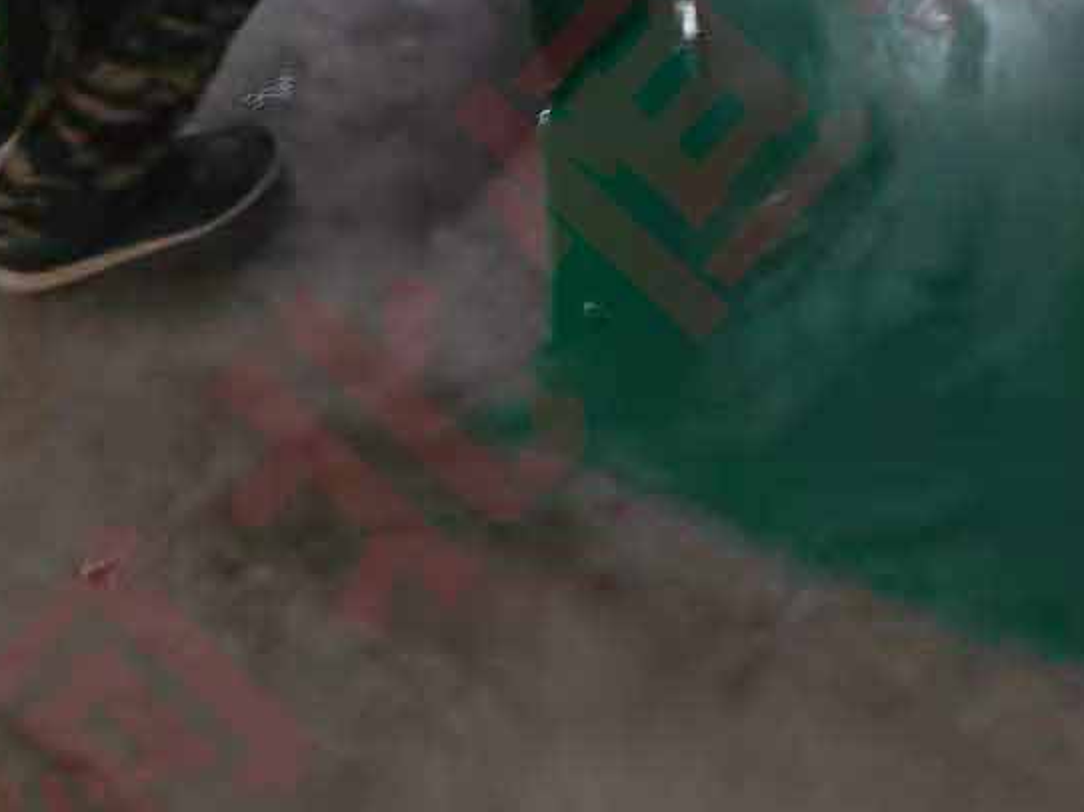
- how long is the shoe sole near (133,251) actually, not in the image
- 0.8 feet
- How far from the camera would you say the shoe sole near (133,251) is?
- 7.4 feet
